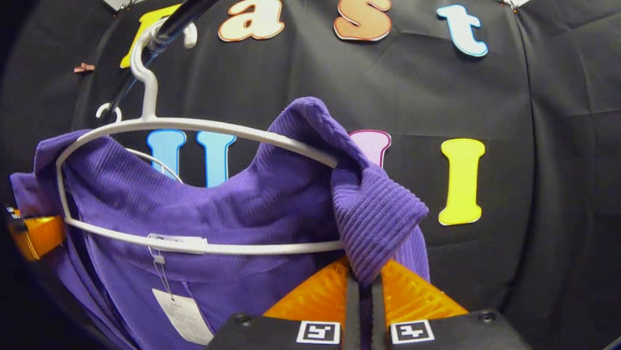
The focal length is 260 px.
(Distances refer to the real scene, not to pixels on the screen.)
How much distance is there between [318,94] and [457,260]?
72.4 cm

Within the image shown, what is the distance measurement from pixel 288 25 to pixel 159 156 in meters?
0.614

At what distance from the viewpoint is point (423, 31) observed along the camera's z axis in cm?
63.0

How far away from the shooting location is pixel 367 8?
64.0 cm

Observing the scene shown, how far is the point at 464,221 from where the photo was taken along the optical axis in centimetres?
65.2

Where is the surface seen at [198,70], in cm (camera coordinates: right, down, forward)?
(-37.5, -35.3, 67.4)

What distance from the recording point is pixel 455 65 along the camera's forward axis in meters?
0.630

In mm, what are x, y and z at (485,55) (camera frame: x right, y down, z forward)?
(605, -472, 620)

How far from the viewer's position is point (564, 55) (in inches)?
17.11

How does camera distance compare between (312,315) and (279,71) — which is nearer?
(312,315)

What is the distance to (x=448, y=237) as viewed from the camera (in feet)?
2.159

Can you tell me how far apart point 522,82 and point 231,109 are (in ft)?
3.402

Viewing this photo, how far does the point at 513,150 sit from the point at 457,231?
0.375m

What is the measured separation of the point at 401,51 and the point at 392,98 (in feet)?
0.618

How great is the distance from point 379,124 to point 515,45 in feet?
2.435

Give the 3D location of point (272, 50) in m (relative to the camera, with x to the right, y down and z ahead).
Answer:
(-0.133, -0.416, 0.665)

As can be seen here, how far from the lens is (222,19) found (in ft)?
2.195

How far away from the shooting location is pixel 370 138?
25.65 inches

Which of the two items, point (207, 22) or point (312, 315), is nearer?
point (312, 315)

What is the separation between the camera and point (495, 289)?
0.654 metres
